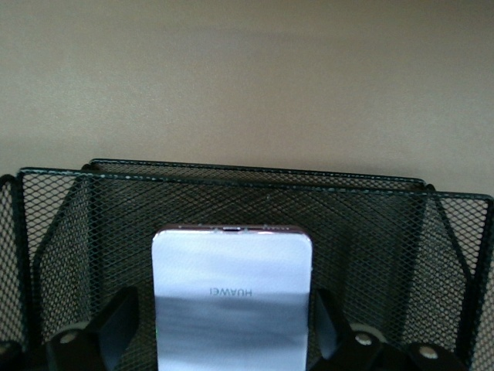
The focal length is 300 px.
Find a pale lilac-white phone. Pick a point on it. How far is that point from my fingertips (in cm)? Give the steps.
Where the fingertips would meet: pixel (229, 295), depth ≈ 16.4 cm
Pale lilac-white phone: pixel (231, 302), depth ≈ 13.5 cm
Forward = object depth - fingertip depth = 13.5 - 16.4 = -2.9 cm
Right of the fingertips ≈ 0.3 cm
Down from the fingertips ≈ -0.7 cm
Straight-line distance = √(forward² + right² + down²) = √((-2.9)² + 0.3² + (-0.7)²) = 3.0 cm
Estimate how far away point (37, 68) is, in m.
0.200
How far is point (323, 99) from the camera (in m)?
0.210
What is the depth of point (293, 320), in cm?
13.7
